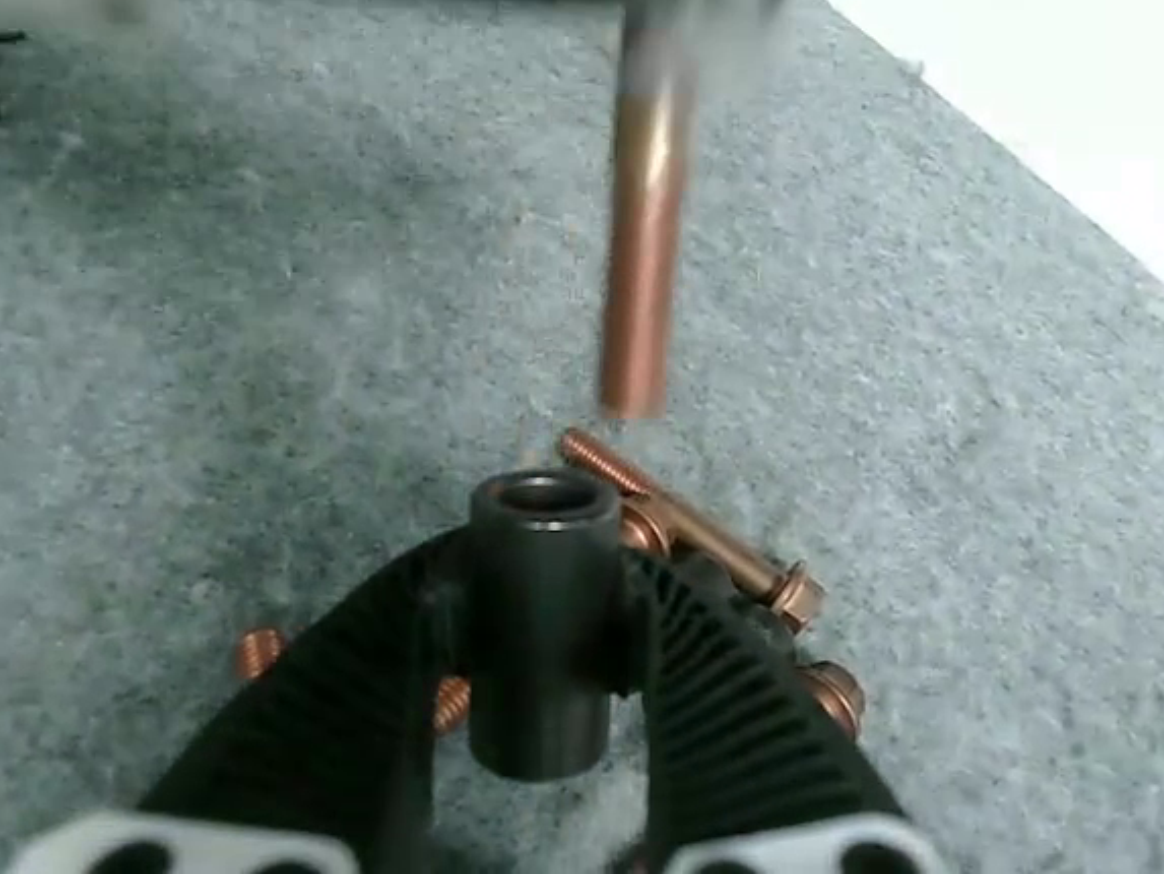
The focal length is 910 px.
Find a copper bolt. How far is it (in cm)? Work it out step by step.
Location: (657, 92)
Endpoints: (631, 418), (659, 27)
Span in pixels = √((659 − 631)² + (418 − 27)²) = 392 px
Real span ≈ 4.4 cm
Depth = focal length × real span / span in pixels = 910 × 4.4 / 392 = 10.2 cm
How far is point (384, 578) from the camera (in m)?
0.11
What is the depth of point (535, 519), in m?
0.11
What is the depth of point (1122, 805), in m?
0.23
